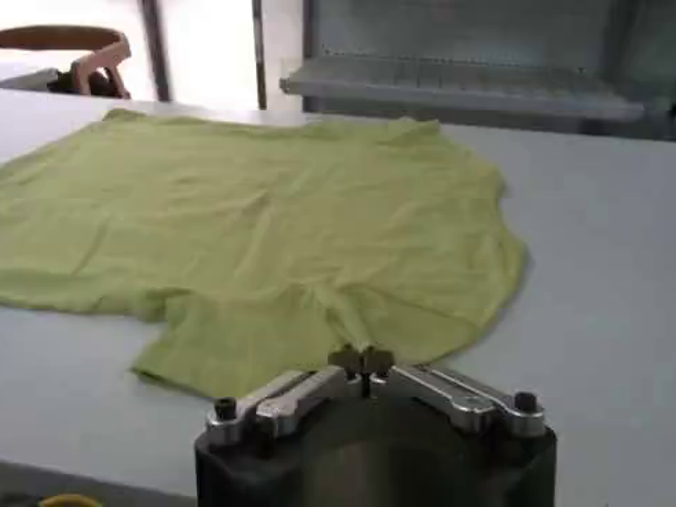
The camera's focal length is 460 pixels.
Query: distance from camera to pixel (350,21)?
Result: Roughly 1.32 meters from the viewpoint.
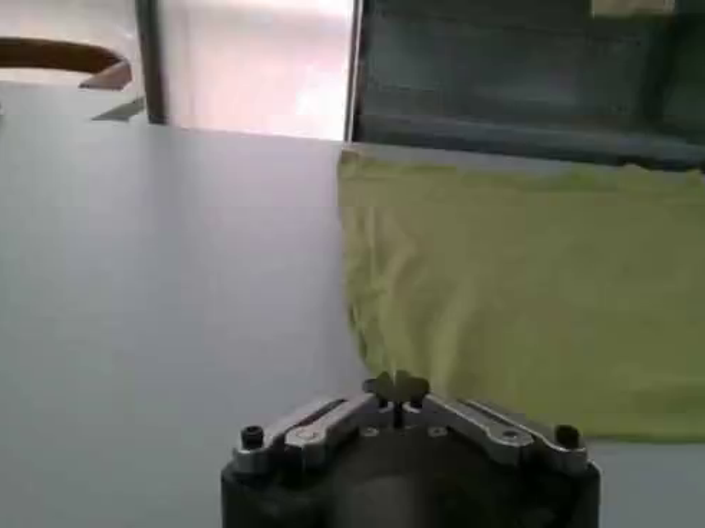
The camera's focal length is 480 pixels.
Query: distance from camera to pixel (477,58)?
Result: Roughly 0.91 meters from the viewpoint.
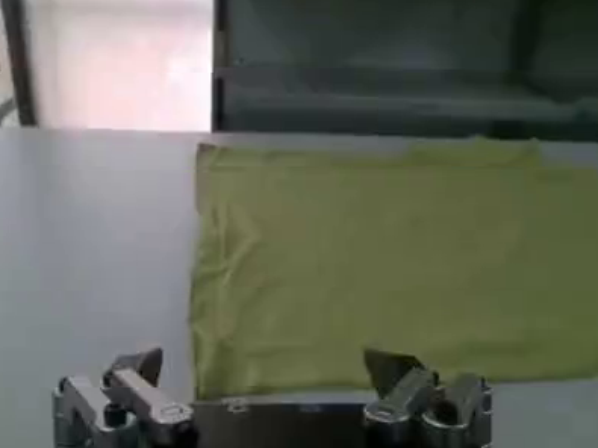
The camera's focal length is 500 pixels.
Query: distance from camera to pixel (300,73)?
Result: Roughly 1.46 meters from the viewpoint.
